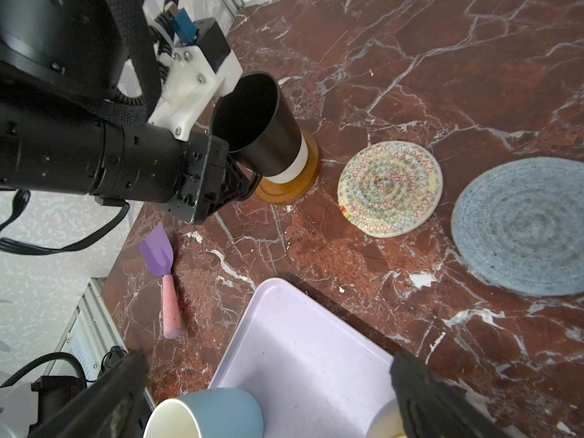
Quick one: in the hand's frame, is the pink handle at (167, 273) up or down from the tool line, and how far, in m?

0.189 down

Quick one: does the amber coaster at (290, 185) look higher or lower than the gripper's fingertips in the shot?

higher

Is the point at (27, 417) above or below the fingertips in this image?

below

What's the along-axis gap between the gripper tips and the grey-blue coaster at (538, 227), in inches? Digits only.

4.4

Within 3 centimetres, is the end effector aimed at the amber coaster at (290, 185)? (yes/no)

no

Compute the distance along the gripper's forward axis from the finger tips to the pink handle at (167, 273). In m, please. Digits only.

0.295

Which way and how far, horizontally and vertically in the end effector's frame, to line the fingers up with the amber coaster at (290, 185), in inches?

1.5 right, then 1.0 down

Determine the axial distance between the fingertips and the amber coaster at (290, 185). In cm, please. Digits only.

25.9

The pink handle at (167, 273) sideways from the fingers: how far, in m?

0.170 left

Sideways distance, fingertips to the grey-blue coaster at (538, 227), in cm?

22.4 right

